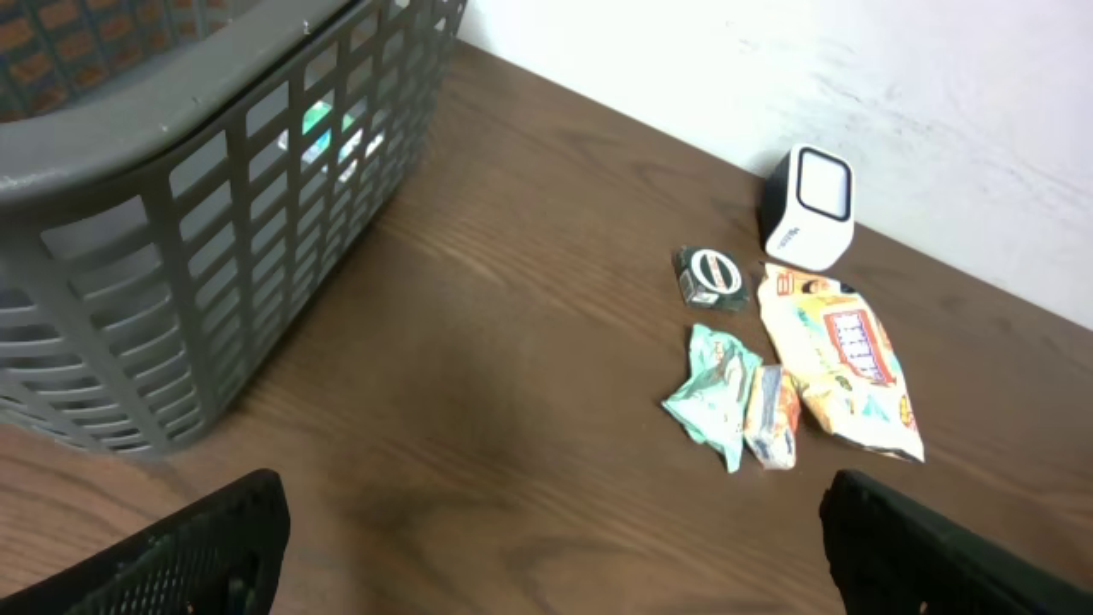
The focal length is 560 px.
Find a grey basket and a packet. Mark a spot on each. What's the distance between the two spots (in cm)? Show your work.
Grey basket: at (188, 207), depth ≈ 17.4 cm
Packet: at (825, 330), depth ≈ 55.2 cm
Difference across the image ≈ 39.3 cm
Depth difference = 55.2 - 17.4 = 37.8 cm
Distance = √(difference across the image² + depth difference²) = √(39.3² + 37.8²) = 54.5 cm
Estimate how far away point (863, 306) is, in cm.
55.4
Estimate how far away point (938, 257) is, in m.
0.768
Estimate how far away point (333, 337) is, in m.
0.408
